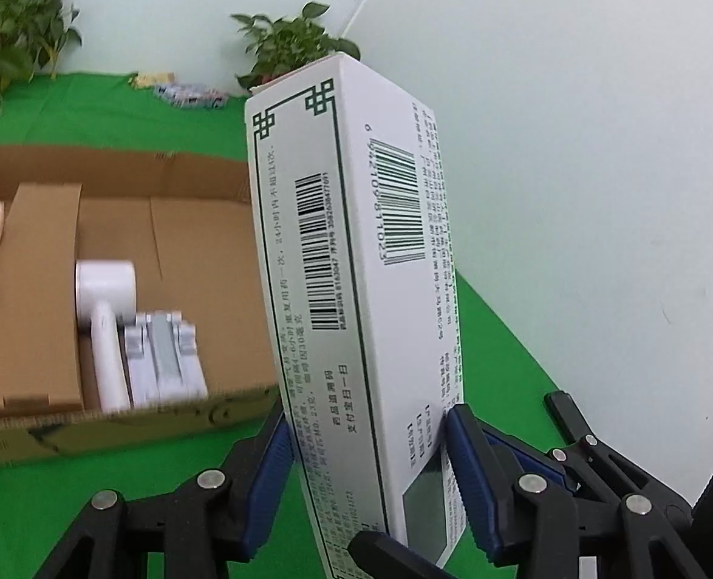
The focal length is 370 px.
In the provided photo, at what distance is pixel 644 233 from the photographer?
1.646ft

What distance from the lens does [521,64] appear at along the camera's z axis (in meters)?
0.658

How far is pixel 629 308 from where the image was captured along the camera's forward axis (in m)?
0.527

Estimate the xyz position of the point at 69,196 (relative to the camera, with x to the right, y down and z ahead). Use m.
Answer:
(-0.299, -0.100, 0.290)

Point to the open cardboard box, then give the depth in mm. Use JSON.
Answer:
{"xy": [127, 218], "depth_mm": 404}

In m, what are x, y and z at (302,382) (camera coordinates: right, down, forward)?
(-0.015, 0.026, 0.101)

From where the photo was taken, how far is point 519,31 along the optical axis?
0.649 metres

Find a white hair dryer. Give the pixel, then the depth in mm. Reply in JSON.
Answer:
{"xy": [105, 303], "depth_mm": 257}

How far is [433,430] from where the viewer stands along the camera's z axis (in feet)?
0.359

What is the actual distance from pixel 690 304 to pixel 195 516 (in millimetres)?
706

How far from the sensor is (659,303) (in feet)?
1.578

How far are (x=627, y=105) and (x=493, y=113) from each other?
31.2 cm

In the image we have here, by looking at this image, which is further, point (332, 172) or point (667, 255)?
point (667, 255)

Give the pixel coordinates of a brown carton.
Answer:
[33, 297]

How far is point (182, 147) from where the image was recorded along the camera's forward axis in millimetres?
659

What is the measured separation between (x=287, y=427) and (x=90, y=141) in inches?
27.78

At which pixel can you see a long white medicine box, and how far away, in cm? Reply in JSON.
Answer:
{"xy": [358, 279], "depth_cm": 8.6}

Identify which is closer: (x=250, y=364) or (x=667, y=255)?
(x=250, y=364)

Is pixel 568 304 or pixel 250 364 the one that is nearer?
pixel 250 364

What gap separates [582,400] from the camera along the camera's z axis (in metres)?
0.590

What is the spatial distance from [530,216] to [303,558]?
69.9 centimetres
